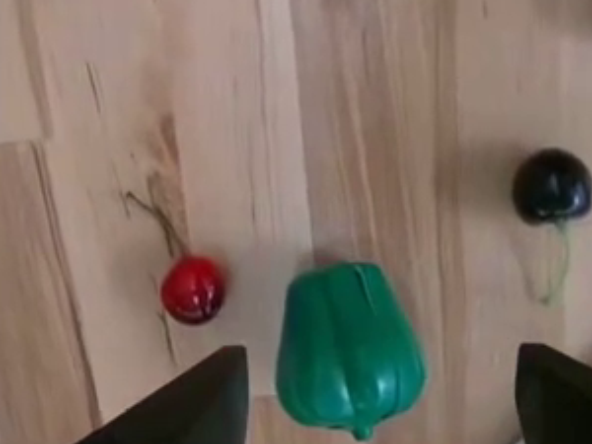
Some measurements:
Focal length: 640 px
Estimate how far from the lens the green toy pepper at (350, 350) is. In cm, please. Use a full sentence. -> The distance between the lens and the green toy pepper at (350, 350) is 19.1 cm.
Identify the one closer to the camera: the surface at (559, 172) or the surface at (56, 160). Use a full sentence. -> The nearer to the camera, of the surface at (559, 172) and the surface at (56, 160), is the surface at (559, 172).
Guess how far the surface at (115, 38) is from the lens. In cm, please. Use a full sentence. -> The picture puts the surface at (115, 38) at a depth of 22.7 cm.
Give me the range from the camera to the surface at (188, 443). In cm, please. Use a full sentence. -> The estimated depth of the surface at (188, 443) from the camera is 7.3 cm.
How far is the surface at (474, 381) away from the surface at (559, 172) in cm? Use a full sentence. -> The surface at (474, 381) and the surface at (559, 172) are 8.4 cm apart.
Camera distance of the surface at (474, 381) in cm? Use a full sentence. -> The picture puts the surface at (474, 381) at a depth of 23.2 cm.
